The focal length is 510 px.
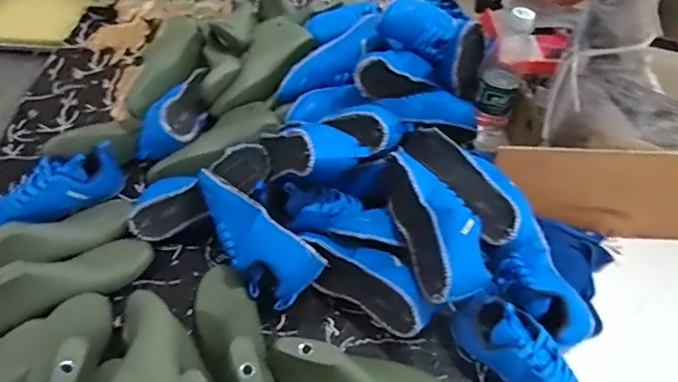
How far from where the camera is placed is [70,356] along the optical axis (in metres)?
0.496

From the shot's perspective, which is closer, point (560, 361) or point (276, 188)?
point (560, 361)

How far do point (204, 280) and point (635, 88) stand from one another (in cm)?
59.5

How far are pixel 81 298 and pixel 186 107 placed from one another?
0.325m

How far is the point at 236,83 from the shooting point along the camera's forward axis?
82.1 cm

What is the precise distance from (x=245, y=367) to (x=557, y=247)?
0.456 meters

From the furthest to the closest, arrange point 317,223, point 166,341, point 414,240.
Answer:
1. point 317,223
2. point 414,240
3. point 166,341

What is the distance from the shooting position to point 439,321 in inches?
25.91

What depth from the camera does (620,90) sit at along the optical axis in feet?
2.086

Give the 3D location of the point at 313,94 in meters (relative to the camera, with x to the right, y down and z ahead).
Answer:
(-0.040, -0.153, 0.814)

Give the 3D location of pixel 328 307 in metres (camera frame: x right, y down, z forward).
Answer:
(-0.014, 0.154, 0.681)

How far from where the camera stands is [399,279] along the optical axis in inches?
23.90

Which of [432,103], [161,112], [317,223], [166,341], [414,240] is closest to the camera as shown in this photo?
[166,341]

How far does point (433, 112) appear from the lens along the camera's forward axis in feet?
2.749

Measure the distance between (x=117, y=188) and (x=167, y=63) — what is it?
0.729 feet

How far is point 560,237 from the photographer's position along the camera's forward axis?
0.746 meters

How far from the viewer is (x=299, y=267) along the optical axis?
0.617 metres

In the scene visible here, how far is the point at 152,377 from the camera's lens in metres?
0.502

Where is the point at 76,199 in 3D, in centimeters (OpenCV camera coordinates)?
(-37.6, 1.2, 73.5)

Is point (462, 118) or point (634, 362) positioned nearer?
point (634, 362)

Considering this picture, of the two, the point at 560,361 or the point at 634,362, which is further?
the point at 634,362

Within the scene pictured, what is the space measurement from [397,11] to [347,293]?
431mm

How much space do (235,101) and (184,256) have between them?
0.257 meters
